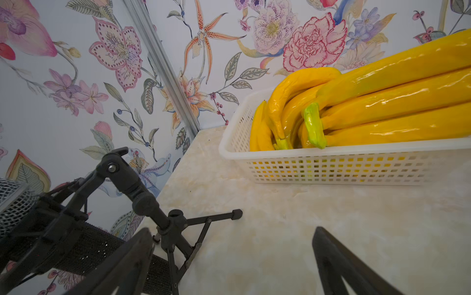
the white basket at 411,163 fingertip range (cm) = 24.4
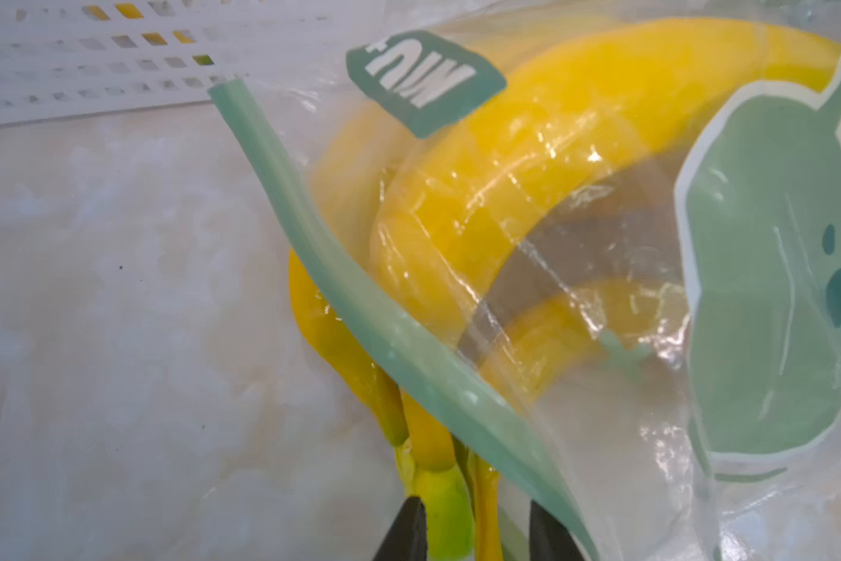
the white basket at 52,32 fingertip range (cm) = 22.0
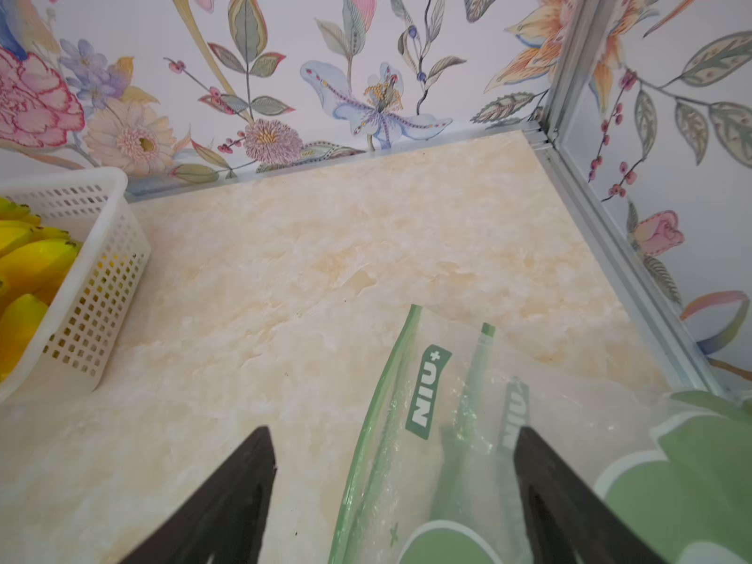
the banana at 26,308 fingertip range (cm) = 41.2
